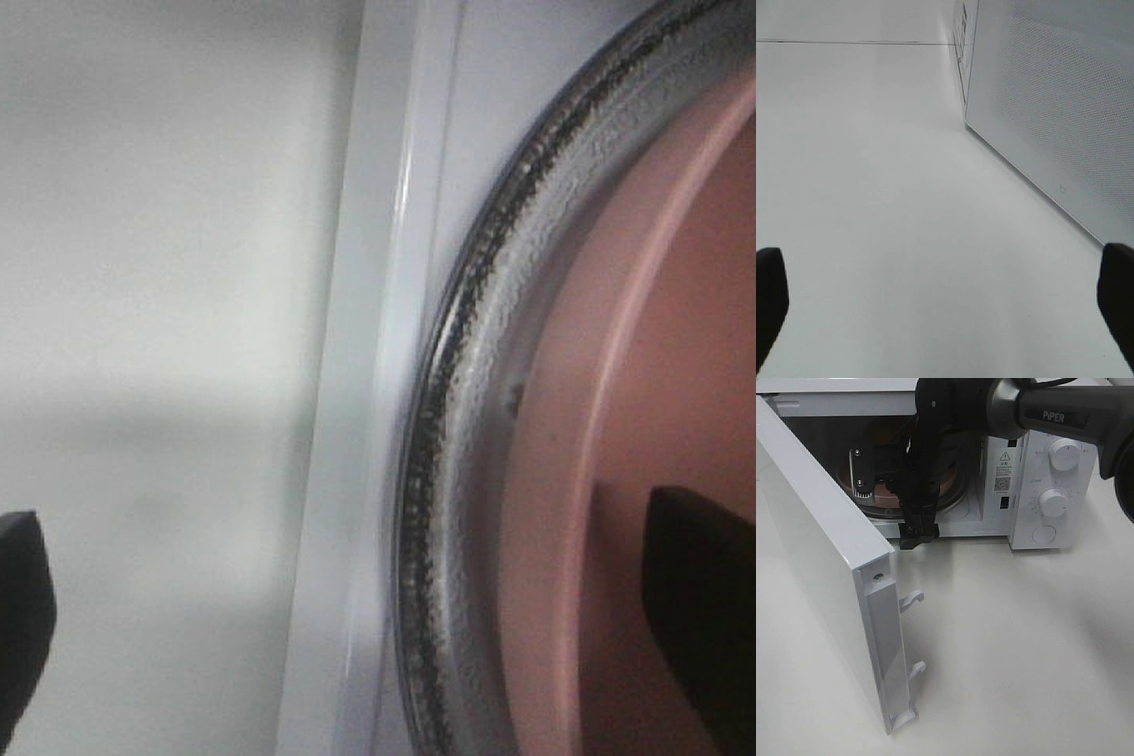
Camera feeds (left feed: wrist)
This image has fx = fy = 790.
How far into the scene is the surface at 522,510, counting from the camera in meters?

0.121 m

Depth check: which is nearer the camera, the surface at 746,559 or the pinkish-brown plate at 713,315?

The surface at 746,559

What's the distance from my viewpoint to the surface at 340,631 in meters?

0.143 m

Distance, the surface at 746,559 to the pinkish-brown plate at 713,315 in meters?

0.069 m

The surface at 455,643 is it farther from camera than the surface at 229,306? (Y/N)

N

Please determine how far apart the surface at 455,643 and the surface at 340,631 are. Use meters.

0.020 m

